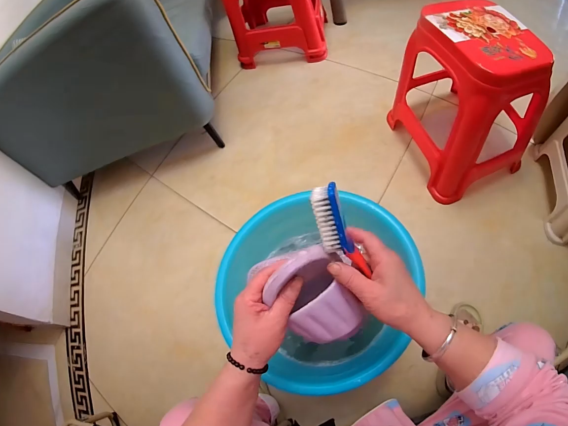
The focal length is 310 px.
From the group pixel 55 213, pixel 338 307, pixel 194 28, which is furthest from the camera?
pixel 55 213

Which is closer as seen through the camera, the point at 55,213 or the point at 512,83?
the point at 512,83

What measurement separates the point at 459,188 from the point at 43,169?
1.442 meters

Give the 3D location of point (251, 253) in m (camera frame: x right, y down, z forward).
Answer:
(-0.059, 0.074, 0.548)

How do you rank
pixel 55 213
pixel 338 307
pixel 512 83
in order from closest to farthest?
pixel 338 307 → pixel 512 83 → pixel 55 213

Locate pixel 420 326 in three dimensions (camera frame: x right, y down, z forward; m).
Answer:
(0.143, 0.119, 0.279)

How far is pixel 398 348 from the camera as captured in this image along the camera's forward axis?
431 millimetres

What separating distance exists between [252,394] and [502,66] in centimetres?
70.8

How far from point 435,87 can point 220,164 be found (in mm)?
864

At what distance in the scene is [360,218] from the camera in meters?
0.520

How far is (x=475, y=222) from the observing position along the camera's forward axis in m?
0.777

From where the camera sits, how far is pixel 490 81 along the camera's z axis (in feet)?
1.539

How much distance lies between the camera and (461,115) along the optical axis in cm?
58.3

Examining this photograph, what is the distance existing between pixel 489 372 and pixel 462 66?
0.569m

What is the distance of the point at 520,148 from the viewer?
71.9 cm

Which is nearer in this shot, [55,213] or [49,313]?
[49,313]

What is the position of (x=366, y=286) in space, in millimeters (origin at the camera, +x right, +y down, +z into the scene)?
(85, 77, 302)

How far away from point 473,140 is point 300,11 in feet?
2.617

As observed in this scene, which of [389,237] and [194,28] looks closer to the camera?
[389,237]

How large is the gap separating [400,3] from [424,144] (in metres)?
1.189

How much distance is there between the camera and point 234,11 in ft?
3.189

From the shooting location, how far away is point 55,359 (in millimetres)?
910

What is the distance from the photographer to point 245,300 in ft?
1.061
